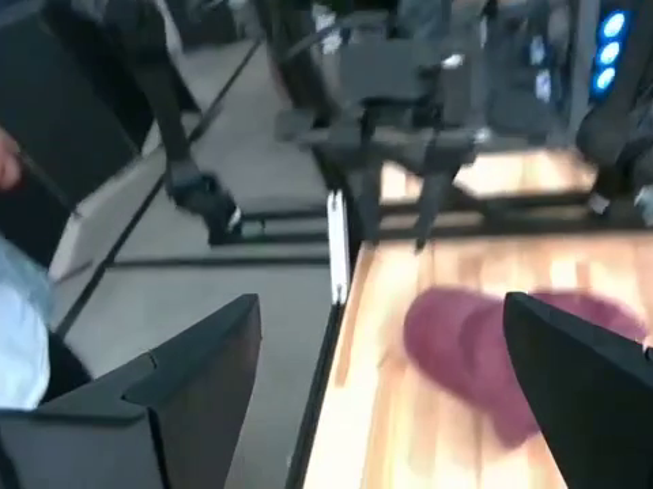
How far into the scene is the spot at (x=528, y=425), counting from the camera? Answer: I'd say 39.4 cm.
How far into the scene is the spot at (x=426, y=107), counting from the camera? Answer: I'd say 26.4 cm.
How far into the scene is the spot at (x=125, y=230), counting from the camera? Answer: I'd say 246.9 cm.
How far into the scene is the spot at (x=419, y=112), counting from the camera? Answer: I'd say 26.8 cm.
